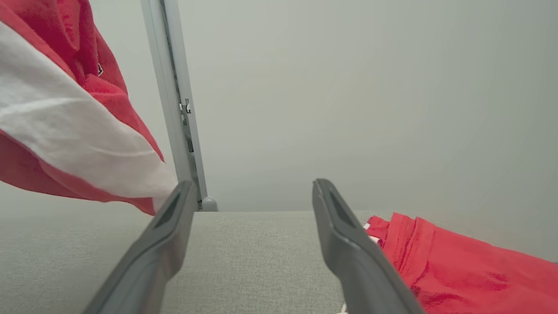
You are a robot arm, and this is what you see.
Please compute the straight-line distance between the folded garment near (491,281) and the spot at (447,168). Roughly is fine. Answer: 46 centimeters
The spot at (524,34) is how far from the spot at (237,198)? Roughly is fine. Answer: 70 centimeters
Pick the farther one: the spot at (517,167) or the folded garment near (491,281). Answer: the spot at (517,167)
